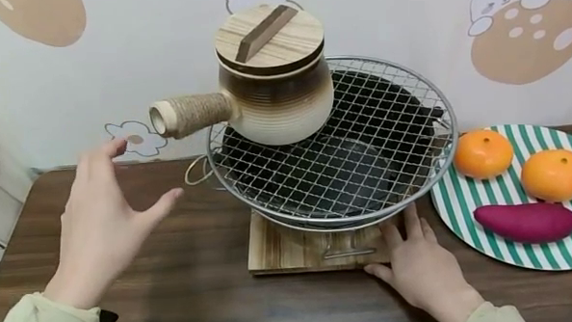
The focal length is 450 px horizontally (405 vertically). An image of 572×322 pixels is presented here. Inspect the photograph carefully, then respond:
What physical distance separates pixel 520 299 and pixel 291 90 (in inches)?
14.31

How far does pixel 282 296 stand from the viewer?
0.536 m

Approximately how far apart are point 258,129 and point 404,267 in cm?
22.3

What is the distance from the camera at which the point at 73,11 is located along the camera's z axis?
494 millimetres

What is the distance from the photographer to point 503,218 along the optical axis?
50.7 cm

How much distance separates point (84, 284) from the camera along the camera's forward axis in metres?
0.346

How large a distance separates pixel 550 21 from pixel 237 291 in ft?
1.674

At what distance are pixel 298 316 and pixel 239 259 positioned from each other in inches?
4.49

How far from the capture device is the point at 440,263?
1.482 feet

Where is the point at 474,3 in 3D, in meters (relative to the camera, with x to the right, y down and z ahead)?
(0.214, -0.197, 0.522)

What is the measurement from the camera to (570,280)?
493 millimetres

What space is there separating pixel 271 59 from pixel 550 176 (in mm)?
382

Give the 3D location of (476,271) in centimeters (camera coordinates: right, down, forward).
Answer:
(22.4, 14.4, 51.1)

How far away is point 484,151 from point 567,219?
133 mm

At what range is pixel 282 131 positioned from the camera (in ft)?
1.460

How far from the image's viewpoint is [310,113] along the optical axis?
445mm

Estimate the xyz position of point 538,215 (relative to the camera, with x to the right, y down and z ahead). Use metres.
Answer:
(0.289, 0.070, 0.502)

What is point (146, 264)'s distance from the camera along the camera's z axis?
0.583 metres
